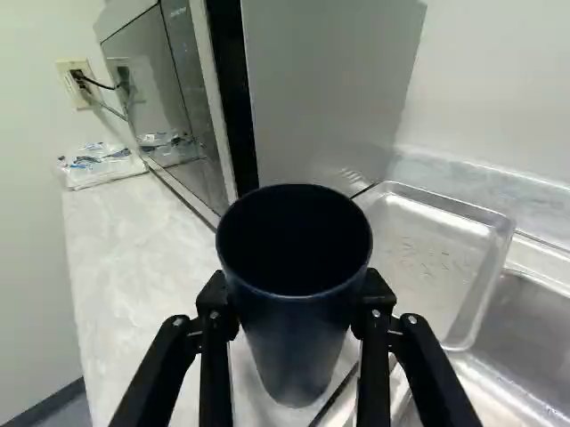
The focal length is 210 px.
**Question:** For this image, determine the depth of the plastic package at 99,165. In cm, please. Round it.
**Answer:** 56

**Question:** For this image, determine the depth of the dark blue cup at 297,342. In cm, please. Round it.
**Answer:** 10

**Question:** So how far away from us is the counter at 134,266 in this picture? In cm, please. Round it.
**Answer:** 32

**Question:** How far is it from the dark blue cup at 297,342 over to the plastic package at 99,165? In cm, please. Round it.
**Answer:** 73

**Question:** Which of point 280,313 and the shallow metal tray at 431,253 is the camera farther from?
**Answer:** shallow metal tray at 431,253

